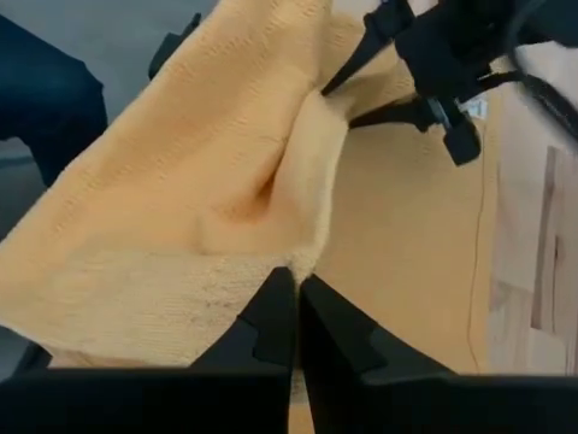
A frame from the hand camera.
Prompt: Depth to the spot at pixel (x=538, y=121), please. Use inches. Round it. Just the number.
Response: 17

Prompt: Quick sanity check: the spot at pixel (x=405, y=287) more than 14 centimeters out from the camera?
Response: yep

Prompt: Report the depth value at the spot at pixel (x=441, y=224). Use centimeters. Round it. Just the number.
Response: 37

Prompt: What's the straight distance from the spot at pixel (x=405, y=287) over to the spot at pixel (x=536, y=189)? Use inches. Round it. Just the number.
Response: 7

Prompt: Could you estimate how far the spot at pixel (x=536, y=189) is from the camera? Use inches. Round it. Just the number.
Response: 16

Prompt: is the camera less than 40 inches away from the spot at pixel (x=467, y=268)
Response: yep

